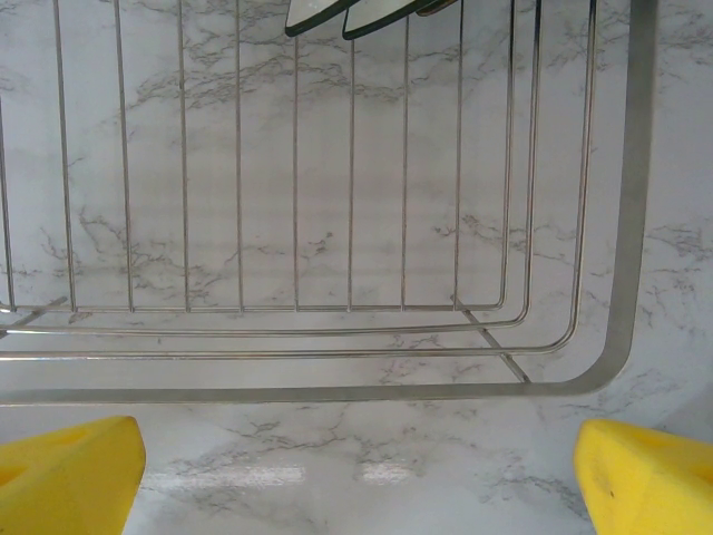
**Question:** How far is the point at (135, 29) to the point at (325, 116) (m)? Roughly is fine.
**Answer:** around 0.12 m

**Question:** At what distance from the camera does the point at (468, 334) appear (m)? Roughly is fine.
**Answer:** around 0.28 m

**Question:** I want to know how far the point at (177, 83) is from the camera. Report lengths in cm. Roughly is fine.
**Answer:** around 25 cm

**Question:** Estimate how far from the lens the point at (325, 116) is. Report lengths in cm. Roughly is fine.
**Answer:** around 26 cm

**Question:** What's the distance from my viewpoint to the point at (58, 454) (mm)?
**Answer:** around 73 mm

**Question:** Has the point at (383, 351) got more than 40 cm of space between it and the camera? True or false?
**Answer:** false

